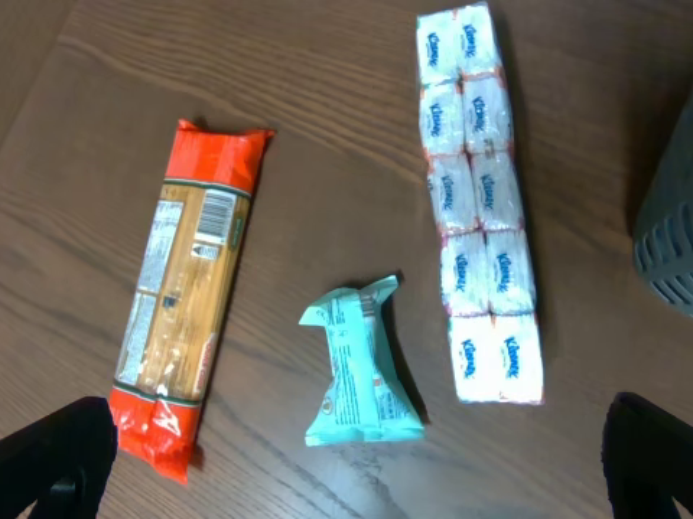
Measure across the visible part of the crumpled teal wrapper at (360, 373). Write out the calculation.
Physical size ≈ 11.0 cm
Opposite edges: (354, 288), (365, 439)
Size in the image = √((365 - 354)² + (439 - 288)²) = 151 px
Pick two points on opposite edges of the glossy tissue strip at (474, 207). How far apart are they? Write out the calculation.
Physical size ≈ 5.6 cm
Opposite edges: (433, 214), (522, 201)
Size in the image = √((522 - 433)² + (214 - 201)²) = 90 px
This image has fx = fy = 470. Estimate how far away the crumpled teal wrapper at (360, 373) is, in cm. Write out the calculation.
Distance = focal length · physical size / size in the image = 470 · 11.0 / 151 = 34.2 cm
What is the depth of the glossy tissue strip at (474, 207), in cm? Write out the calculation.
Distance = focal length · physical size / size in the image = 470 · 5.6 / 90 = 29.2 cm
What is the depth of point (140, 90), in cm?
47.7
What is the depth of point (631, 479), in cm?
8.0
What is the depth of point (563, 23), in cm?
37.7
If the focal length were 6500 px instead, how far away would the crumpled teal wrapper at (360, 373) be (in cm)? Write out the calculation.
Distance = focal length · physical size / size in the image = 6500 · 11.0 / 151 = 473.5 cm
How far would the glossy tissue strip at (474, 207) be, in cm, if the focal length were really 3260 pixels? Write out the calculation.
Distance = focal length · physical size / size in the image = 3260 · 5.6 / 90 = 202.8 cm
